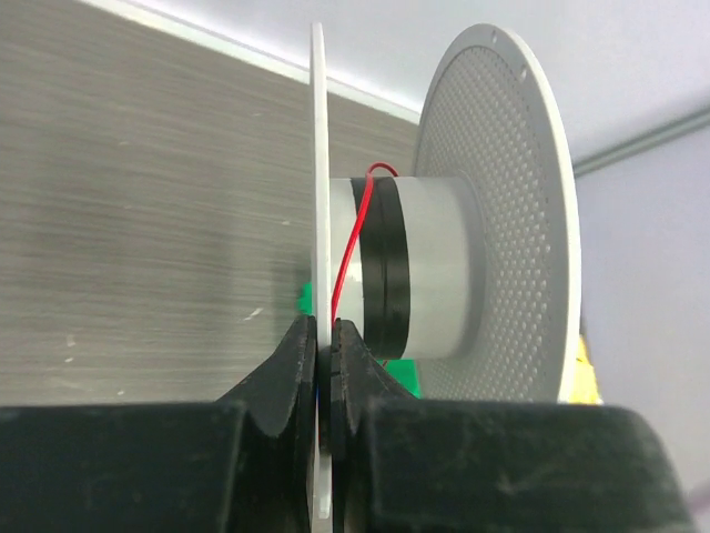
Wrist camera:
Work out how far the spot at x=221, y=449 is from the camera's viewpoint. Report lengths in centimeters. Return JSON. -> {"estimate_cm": 3.2}
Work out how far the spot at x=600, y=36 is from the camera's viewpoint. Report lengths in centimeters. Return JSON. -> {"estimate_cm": 66.2}
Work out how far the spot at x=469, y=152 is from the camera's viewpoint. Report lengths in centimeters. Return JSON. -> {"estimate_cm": 18.2}
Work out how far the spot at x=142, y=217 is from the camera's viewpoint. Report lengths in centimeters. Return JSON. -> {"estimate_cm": 49.2}
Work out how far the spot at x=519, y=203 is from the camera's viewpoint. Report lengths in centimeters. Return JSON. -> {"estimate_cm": 14.7}
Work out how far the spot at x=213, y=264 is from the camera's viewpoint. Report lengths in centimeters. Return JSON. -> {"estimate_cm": 52.5}
